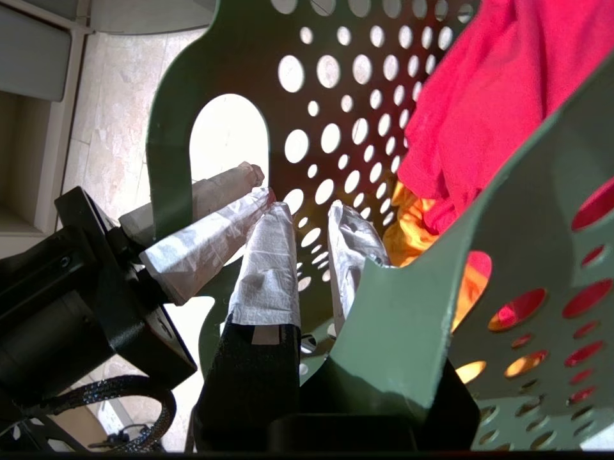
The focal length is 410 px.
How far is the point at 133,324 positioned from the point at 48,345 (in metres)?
0.052

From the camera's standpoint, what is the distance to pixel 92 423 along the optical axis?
1257 millimetres

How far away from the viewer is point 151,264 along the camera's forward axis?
8.10 inches

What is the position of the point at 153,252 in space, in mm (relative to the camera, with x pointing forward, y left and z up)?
(207, 80, -11)

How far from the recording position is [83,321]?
195 millimetres

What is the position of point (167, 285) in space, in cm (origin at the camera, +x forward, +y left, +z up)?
(20.6, 7.2, -2.9)

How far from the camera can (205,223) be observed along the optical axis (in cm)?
21.5

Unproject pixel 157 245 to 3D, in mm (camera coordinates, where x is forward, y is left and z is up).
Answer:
(209, 78, -8)

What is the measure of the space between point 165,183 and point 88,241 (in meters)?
0.055

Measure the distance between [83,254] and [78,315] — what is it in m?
0.031

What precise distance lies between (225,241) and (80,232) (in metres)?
0.079

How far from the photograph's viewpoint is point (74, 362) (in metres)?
0.196

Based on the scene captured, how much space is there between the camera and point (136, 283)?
20.5 centimetres

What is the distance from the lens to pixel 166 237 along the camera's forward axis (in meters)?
0.210

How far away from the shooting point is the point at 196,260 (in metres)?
0.210

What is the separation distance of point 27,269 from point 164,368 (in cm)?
8.6

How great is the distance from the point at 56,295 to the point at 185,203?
7.8 cm

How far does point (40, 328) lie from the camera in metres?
0.190
